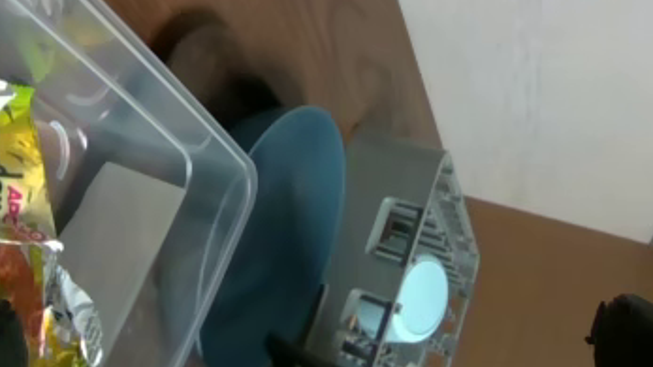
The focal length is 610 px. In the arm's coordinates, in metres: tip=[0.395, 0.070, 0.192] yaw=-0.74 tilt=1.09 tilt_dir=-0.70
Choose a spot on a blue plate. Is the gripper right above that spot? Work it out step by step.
Blue plate: at (290, 140)
Going straight down, the gripper lands: left of the image
Error right in the image ≈ 0.308 m
Error up in the image ≈ -0.145 m
Image right, in the arm's axes = (cos(yaw), sin(yaw)) = (cos(-0.74), sin(-0.74)) = (0.738, -0.674)
Image up, in the arm's axes = (-sin(yaw), cos(yaw)) = (0.674, 0.738)
Move = error right × image right + error up × image up = 0.308 × (0.738, -0.674) + (-0.145) × (0.674, 0.738) = (0.130, -0.315) m
New position = tip + move = (0.395, 0.070) + (0.130, -0.315) = (0.525, -0.245) m
Length of the move = √(0.130² + (-0.315)²) = 0.341 m
Lined up (within 0.02 m)? 0.341 ≥ 0.02, so no
